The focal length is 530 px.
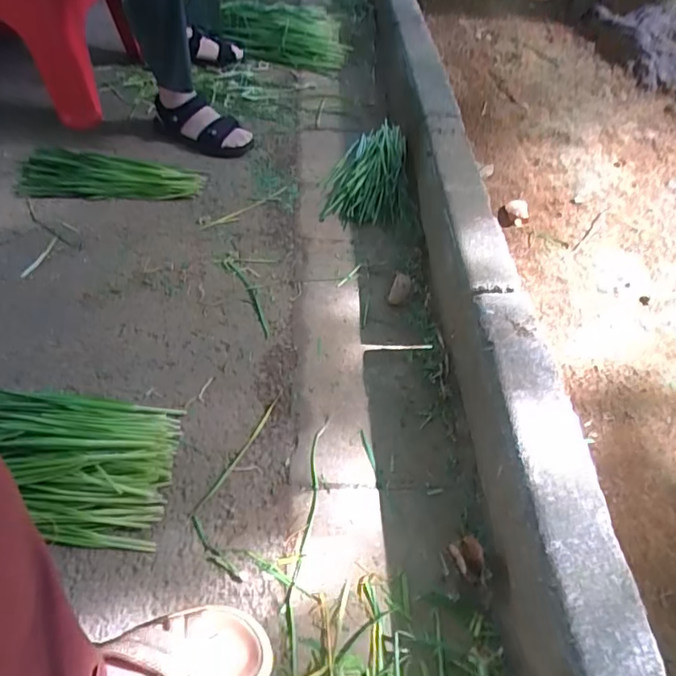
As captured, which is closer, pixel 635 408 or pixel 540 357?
pixel 540 357

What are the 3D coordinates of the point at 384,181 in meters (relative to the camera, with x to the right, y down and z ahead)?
(0.097, -0.327, 1.106)

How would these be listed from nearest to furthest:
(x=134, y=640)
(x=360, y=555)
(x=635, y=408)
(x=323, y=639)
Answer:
(x=134, y=640), (x=323, y=639), (x=360, y=555), (x=635, y=408)

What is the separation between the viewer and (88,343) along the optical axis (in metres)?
0.813

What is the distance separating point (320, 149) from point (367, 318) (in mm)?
520

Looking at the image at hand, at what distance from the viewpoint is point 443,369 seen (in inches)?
32.91

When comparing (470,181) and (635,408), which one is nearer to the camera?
(635,408)

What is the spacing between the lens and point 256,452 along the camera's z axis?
2.364 feet

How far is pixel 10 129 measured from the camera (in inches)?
45.49

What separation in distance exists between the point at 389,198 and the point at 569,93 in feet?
2.439

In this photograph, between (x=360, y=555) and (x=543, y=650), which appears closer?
(x=543, y=650)

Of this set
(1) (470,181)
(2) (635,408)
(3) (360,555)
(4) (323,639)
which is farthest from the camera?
(1) (470,181)

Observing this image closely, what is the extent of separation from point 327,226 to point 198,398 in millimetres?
451

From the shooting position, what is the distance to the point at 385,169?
3.710 ft

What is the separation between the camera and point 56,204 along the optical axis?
3.278ft

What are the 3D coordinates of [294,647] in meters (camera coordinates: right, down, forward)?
(-0.048, 0.337, 0.579)

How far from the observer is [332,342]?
2.805 ft

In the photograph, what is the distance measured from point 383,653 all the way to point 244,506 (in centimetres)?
23.2

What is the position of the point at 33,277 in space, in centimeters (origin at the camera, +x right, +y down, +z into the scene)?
(-50.8, -10.2, 88.6)

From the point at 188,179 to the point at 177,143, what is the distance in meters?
0.178

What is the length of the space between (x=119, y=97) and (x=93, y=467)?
1.048m

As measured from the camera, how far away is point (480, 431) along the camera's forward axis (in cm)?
74.3

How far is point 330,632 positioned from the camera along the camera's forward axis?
0.592 m
